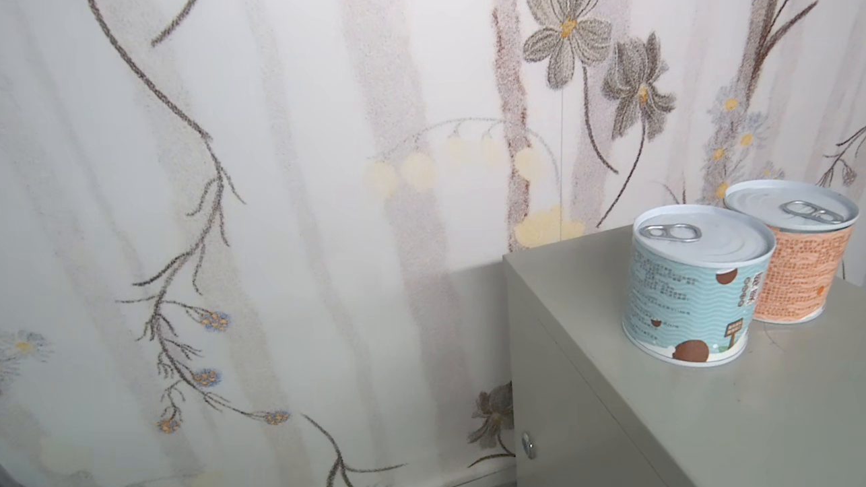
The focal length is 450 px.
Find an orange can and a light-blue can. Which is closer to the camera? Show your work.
Orange can: at (797, 258), depth ~ 26.5 cm
Light-blue can: at (700, 285), depth ~ 23.4 cm
Compare the depths: 23.4 < 26.5
Answer: light-blue can
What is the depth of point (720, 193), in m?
0.59
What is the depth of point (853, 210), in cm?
27.2
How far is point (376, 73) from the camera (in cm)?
39.3
